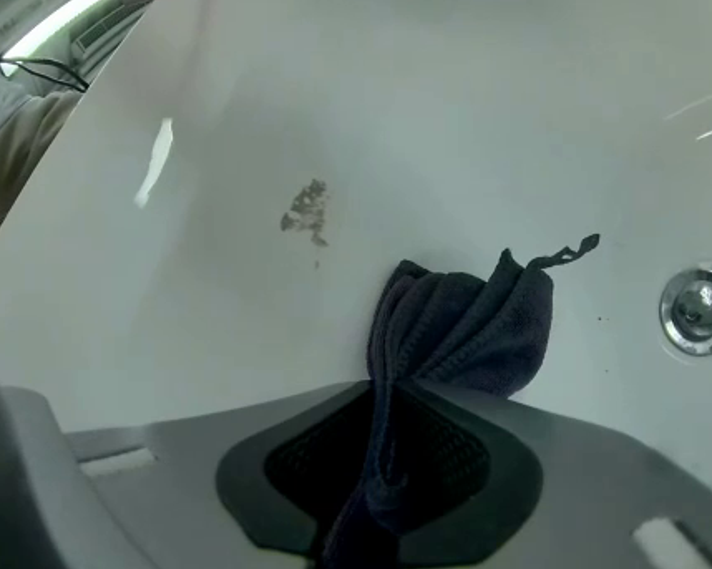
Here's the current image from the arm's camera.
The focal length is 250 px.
- what depth is the spot at pixel (538, 229) at
Roughly is fine.
- The estimated depth of the spot at pixel (538, 229) from the camera is 14 cm.
- what is distance of the spot at pixel (434, 262) to the camera
Roughly is fine.
- The estimated depth of the spot at pixel (434, 262) from the camera is 14 cm.
- Camera-to-spot at pixel (266, 228) range? Roughly is fine.
- The spot at pixel (266, 228) appears at a camera distance of 14 cm.
- Can you tell if the spot at pixel (440, 236) is more than 10 cm away from the camera? Reply YES or NO.
- YES
- Camera distance of the spot at pixel (259, 173)? Roughly is fine.
- Measured from the camera, the spot at pixel (259, 173) is 14 cm away.
- I want to know how far the spot at pixel (420, 170) is from the camera. Roughly is fine.
- Measured from the camera, the spot at pixel (420, 170) is 14 cm away.
- Report the depth value at the spot at pixel (282, 267). Roughly is fine.
- Relative to the camera, the spot at pixel (282, 267) sits at a depth of 14 cm.
- Straight-line distance, the spot at pixel (266, 228) to the spot at pixel (538, 229)? Roughly is fine.
- Taking depth into account, the spot at pixel (266, 228) and the spot at pixel (538, 229) are 18 cm apart.
